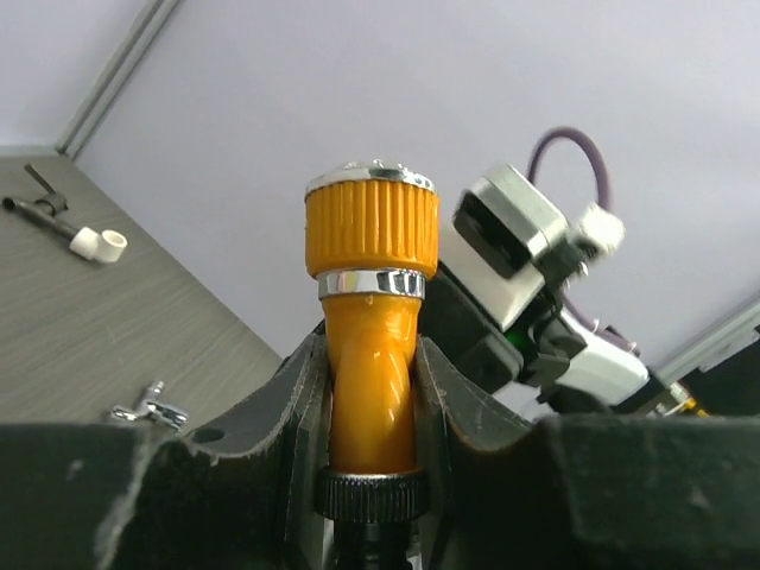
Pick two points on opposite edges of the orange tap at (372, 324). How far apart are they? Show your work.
Actual size ≈ 7.5 cm
Endpoints: (372, 162), (372, 473)
Size in the image = 473 − 162 = 311 px
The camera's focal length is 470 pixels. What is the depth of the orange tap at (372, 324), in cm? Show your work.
Distance from the camera = focal length × actual size ÷ size in the image = 470 × 7.5 ÷ 311 = 11.3 cm
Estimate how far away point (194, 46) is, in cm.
75.4
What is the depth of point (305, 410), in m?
0.089
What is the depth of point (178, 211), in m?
0.833
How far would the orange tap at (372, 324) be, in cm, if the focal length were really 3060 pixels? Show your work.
Distance from the camera = focal length × actual size ÷ size in the image = 3060 × 7.5 ÷ 311 = 73.8 cm
